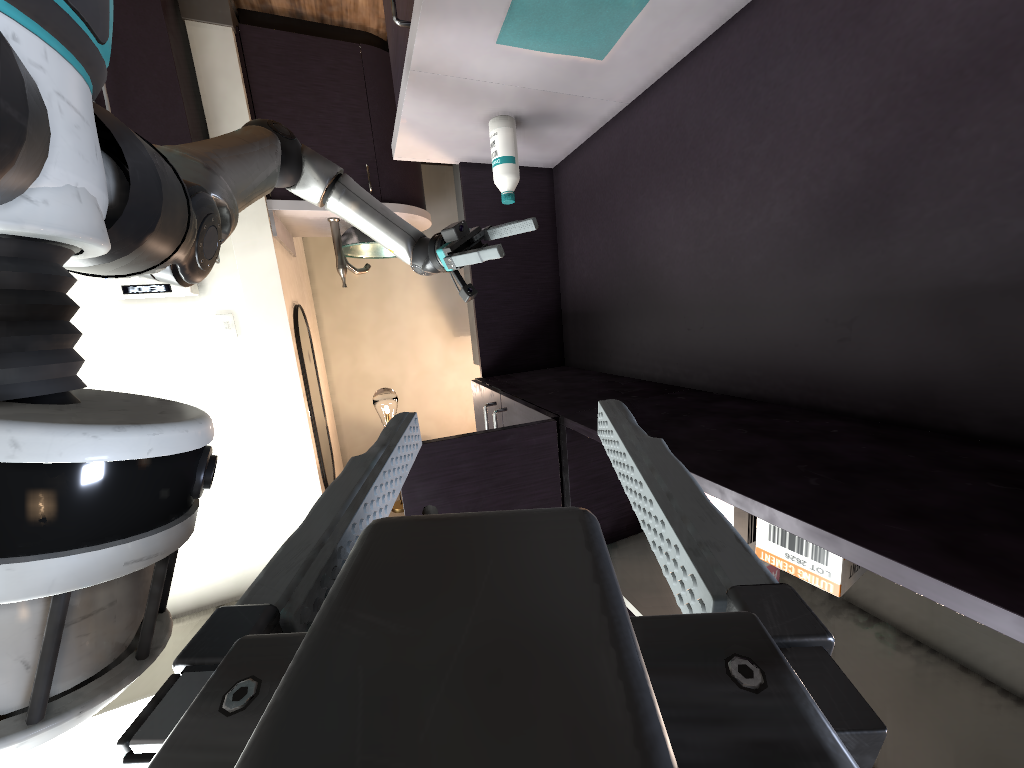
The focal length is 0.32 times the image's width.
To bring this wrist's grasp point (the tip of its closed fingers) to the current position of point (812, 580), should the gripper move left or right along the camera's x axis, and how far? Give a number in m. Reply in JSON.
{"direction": "right", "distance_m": 0.279}

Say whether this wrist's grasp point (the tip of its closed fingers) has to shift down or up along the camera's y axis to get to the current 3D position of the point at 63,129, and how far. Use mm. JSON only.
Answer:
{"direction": "up", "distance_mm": 154}

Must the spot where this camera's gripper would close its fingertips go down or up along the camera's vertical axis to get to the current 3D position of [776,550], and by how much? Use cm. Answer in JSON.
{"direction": "down", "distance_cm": 14.7}

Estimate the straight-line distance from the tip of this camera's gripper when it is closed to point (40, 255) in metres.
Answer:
0.275

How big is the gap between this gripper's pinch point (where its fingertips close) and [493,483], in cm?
53.8

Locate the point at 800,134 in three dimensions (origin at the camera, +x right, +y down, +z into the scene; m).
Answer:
(0.456, -0.395, 0.581)

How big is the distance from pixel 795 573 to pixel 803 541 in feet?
0.120

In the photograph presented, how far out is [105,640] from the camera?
218 mm

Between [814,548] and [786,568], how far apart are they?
39 millimetres

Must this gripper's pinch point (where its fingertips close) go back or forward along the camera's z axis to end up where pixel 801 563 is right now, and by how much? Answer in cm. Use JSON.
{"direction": "forward", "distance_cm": 17.7}

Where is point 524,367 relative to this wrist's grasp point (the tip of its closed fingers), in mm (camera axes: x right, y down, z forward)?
(47, -77, 1153)

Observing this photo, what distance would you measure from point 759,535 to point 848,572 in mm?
68

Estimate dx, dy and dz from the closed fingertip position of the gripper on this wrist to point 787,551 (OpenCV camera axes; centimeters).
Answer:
(26.7, 14.4, 18.6)

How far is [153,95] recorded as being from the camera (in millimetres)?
1380

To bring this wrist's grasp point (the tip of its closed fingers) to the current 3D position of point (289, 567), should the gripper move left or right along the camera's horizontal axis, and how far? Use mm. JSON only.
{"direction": "left", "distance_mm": 49}

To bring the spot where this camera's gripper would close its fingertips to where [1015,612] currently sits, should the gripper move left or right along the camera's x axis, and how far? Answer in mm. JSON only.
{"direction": "right", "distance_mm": 304}

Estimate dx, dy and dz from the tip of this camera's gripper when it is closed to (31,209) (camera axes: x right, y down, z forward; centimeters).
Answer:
(-23.9, -10.5, 1.6)

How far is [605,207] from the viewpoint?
40.82 inches

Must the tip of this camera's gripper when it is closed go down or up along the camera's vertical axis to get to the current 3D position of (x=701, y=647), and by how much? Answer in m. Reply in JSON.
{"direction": "down", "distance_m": 0.019}

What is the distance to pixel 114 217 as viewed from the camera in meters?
0.265
